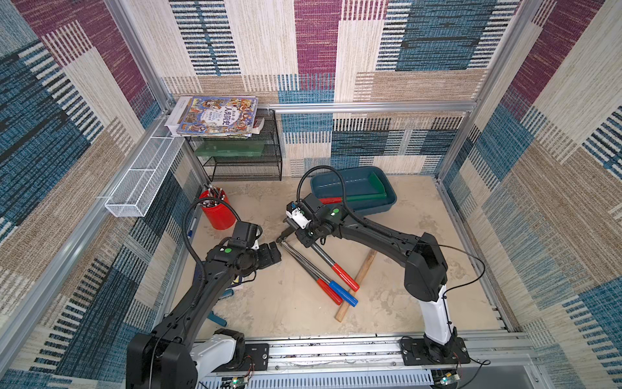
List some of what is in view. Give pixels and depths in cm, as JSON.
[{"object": "green hoe red grip", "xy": [378, 193], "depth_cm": 114.5}, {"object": "wooden handle dark hoe", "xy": [366, 266], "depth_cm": 92.2}, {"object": "green tray on shelf", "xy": [210, 148], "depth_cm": 100.5}, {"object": "chrome hoe blue grip", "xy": [346, 296], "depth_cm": 81.8}, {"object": "black wire shelf rack", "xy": [259, 155], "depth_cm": 95.7}, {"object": "teal plastic clamp tool", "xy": [227, 292], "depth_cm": 86.9}]
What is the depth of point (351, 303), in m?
0.81
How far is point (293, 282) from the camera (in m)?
0.90
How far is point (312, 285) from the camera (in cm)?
88.7
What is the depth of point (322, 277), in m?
0.86
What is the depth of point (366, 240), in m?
0.58
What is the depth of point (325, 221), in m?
0.64
